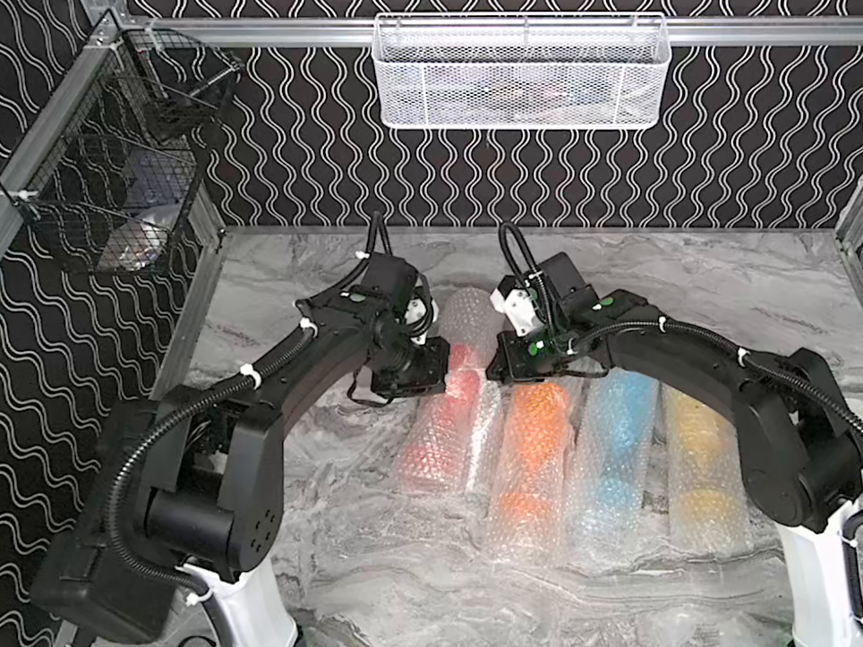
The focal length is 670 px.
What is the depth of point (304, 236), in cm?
122.9
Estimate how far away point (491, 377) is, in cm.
93.2
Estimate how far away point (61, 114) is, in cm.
80.7
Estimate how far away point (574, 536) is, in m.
0.875
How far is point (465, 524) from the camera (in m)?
0.894
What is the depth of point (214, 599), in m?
0.543
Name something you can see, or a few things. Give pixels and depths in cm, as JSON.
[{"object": "black wire basket", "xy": [110, 174], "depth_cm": 95.2}, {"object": "orange glass in bubble wrap", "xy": [527, 519], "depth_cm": 81.1}, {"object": "black plastic case", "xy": [98, 585], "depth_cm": 66.7}]
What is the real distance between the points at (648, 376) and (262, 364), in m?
0.370
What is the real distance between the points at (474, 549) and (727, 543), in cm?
32.9
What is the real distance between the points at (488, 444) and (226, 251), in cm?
63.2
